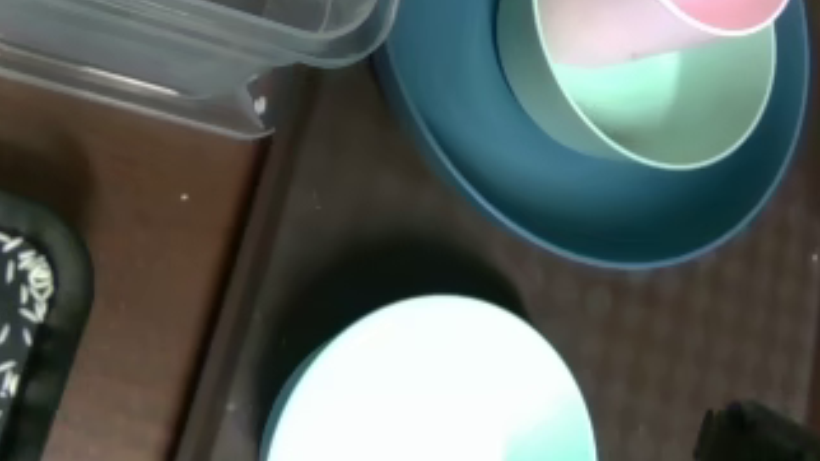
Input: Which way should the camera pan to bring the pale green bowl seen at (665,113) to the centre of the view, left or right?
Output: Right.
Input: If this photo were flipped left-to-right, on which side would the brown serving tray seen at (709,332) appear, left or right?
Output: Left.
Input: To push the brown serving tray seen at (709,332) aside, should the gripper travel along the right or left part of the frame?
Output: Right.
